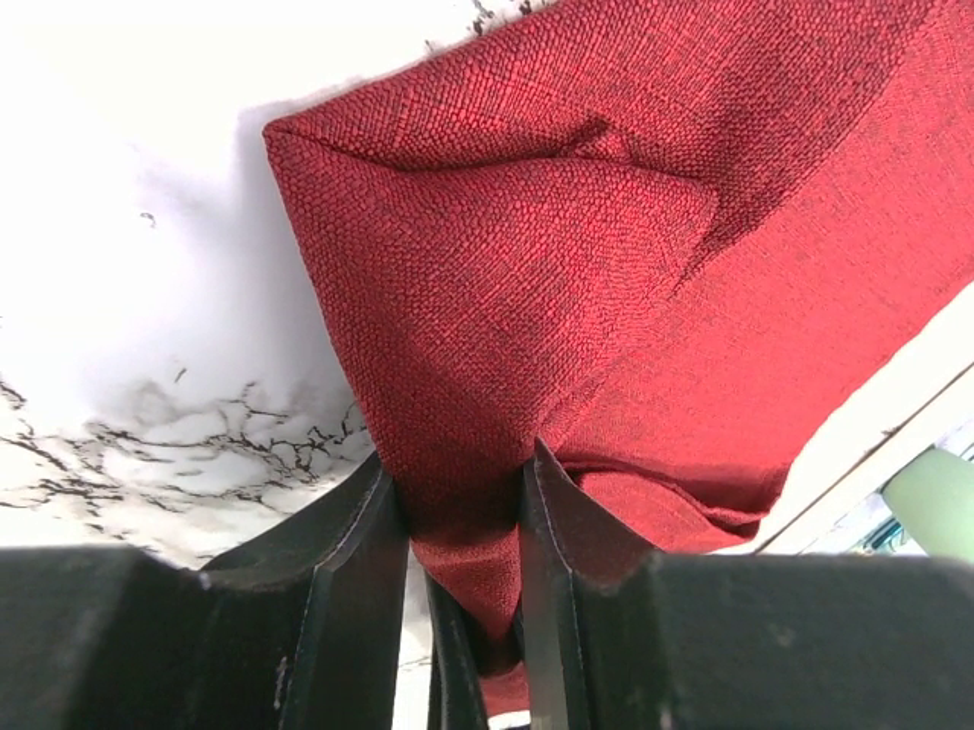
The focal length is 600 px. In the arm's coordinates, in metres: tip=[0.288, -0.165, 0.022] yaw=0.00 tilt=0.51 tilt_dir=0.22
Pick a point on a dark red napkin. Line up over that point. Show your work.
Dark red napkin: pixel (627, 231)
Spot straight below the gripper: (465, 447)
Offset right in the image ≈ 0.035 m
Offset up in the image ≈ 0.054 m
Image right, in the arm's axes = (cos(yaw), sin(yaw)) = (cos(0.00), sin(0.00)) = (1.000, 0.000)
Image up, in the arm's axes = (-sin(yaw), cos(yaw)) = (0.000, 1.000)
Move = offset right * image right + offset up * image up = 0.035 * (1.000, 0.000) + 0.054 * (0.000, 1.000) = (0.035, 0.054) m
Goal = tip + move = (0.288, -0.165) + (0.035, 0.054) = (0.323, -0.111) m
Length of the move = sqrt(0.035^2 + 0.054^2) = 0.064 m
Lined up before moving (within 0.02 m)? 0.064 >= 0.02, so no
